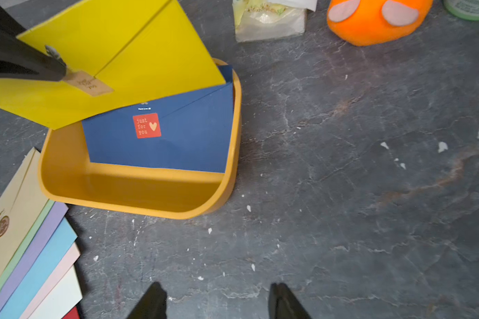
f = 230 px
> How far is the yellow envelope at (117,46) laterally from where the fingertips are?
1: right 3 in
2: left 3 in
2
> How much lateral travel brings the tool tip in line with the navy envelope at (181,146)?
1: left 2 in
2: right 2 in
1
> How far ahead, along the approach direction, is the navy envelope at (181,146) from the gripper fingers?
1: 14 in
2: 28 in
3: 7 in
3
> wrist cam says up or down from the tool axis for the yellow envelope at (117,46)?
1: up
2: down
1
> Find the depth of the yellow envelope at (117,46).
1: 4 in
2: 10 in
3: 2 in
4: 6 in
4
